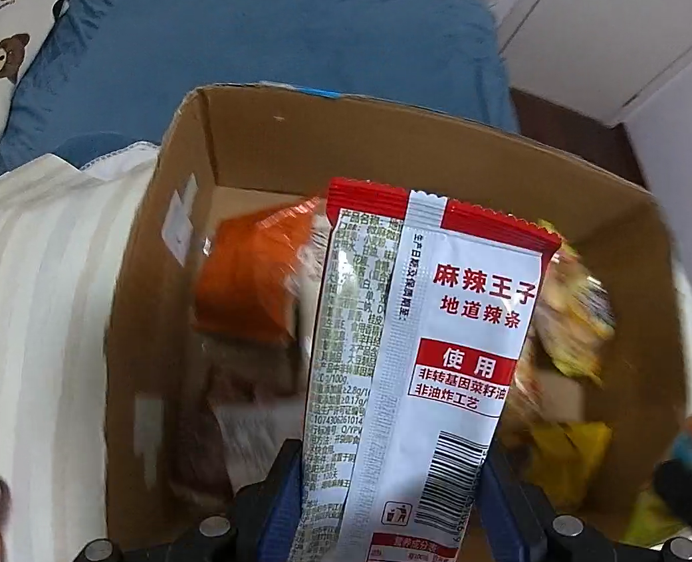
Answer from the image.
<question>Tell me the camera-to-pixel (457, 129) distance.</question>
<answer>22.8 cm.</answer>
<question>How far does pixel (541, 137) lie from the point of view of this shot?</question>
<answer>158.6 cm.</answer>
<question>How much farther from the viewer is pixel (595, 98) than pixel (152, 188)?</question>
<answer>145.7 cm.</answer>
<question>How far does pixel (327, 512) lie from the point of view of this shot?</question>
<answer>10.2 cm.</answer>
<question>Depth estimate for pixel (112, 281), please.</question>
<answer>25.6 cm.</answer>
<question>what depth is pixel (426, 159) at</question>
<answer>25.7 cm.</answer>
